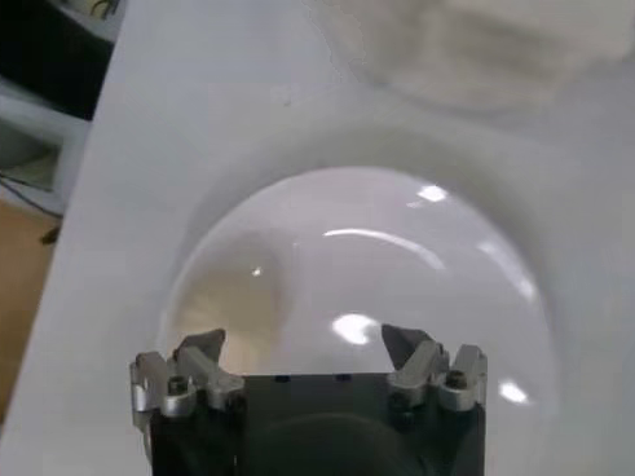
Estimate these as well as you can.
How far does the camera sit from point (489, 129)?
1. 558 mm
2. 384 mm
2
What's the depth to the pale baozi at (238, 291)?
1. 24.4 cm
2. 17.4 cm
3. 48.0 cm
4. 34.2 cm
4
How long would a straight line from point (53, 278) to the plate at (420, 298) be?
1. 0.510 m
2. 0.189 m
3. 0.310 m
3
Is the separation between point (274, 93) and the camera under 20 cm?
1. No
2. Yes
1
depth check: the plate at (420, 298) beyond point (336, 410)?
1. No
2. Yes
2
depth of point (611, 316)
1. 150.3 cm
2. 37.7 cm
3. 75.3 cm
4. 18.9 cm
2
